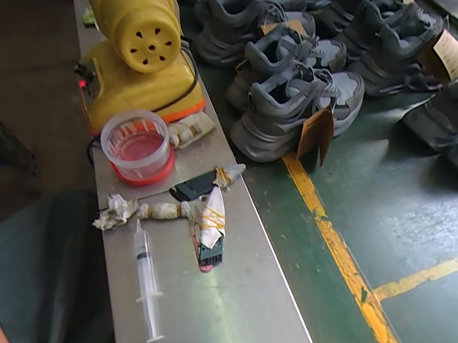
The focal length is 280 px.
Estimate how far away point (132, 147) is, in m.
0.44
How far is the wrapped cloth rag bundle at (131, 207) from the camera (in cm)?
43.8
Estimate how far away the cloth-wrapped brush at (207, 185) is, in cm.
47.4
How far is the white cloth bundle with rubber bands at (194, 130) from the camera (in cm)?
52.3
